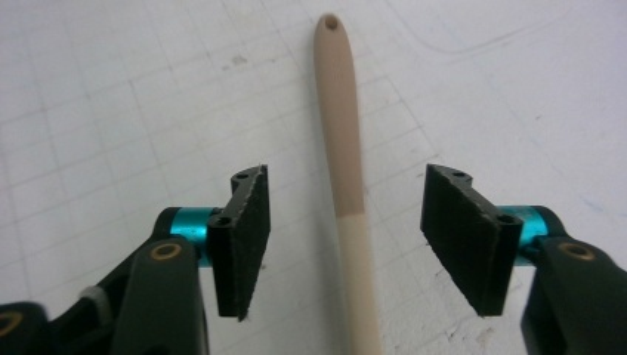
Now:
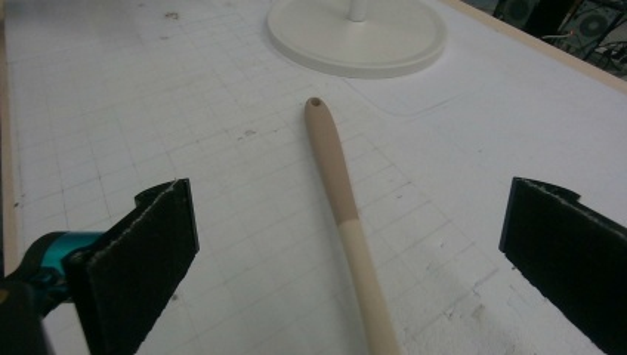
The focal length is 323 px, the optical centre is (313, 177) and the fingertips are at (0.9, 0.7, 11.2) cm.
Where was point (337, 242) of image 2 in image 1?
[334, 233]
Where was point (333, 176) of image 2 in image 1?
[339, 143]
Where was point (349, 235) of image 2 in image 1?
[349, 234]
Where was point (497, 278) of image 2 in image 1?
[514, 299]
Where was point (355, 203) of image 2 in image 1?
[363, 179]
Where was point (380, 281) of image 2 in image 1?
[378, 286]
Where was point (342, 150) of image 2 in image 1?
[357, 98]
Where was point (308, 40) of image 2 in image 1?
out of view
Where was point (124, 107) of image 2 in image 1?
[75, 4]
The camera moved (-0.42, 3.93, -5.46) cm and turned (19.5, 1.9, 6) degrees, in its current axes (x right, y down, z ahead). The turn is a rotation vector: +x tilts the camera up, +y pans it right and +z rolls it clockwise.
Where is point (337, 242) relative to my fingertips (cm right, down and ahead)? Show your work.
Match in image 1: (334, 233)
Lens distortion: small
With the camera's turn undone = (334, 233) rotated by (-19.5, -1.9, -6) degrees = (338, 356)
Disparity in y = 356 − 242 = 114 px
Pixels from centre = 356 − 177 = 179 px
Depth = (focal length × move down − pixels from centre × move ahead) ÷ disparity = (323 × 3.93 − 179 × (-5.46)) ÷ 114 = (1269.39 − (-977.34)) ÷ 114 = 2246.73 ÷ 114 = 19.7 cm
Right of the camera = (x − centre x) × depth ÷ focal length = (337 − 313) × 19.7 ÷ 323 = 1.5 cm
Down from the camera = (y − centre y) × depth ÷ focal length = (242 − 177) × 19.7 ÷ 323 = 4.0 cm
Offset = (right, down, depth) − fingertips = (1.5, 4.0, 19.7) − (0.9, 0.7, 11.2) = (0.6, 3.3, 8.5) cm
Between the fingers? no
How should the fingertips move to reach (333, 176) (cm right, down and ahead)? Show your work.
Match in image 1: (339, 143)
Lens distortion: small
With the camera's turn undone = (339, 143) rotated by (-19.5, -1.9, -6) degrees = (331, 252)
Disparity in y = 252 − 176 = 76 px
Pixels from centre = 252 − 177 = 75 px
Depth = (focal length × move down − pixels from centre × move ahead) ÷ disparity = (323 × 3.93 − 75 × (-5.46)) ÷ 76 = (1269.39 − (-409.5)) ÷ 76 = 1678.89 ÷ 76 = 22.1 cm
Right of the camera = (x − centre x) × depth ÷ focal length = (333 − 313) × 22.1 ÷ 323 = 1.4 cm
Down from the camera = (y − centre y) × depth ÷ focal length = (176 − 177) × 22.1 ÷ 323 = -0.1 cm
Offset = (right, down, depth) − fingertips = (1.4, -0.1, 22.1) − (0.9, 0.7, 11.2) = (0.5, -0.8, 10.9) cm
Between the fingers? no
